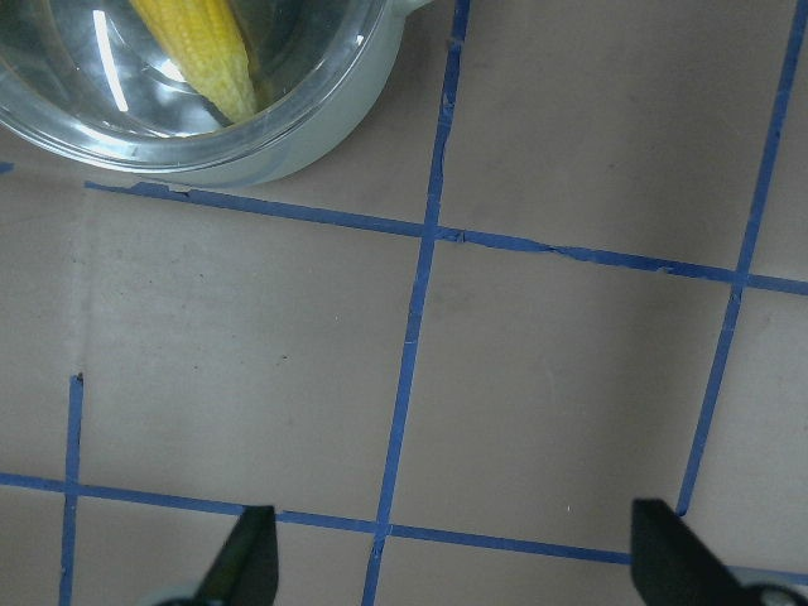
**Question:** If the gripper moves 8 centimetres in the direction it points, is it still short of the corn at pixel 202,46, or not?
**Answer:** Yes.

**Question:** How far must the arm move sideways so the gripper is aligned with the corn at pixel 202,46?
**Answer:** Left by 12.2 centimetres.

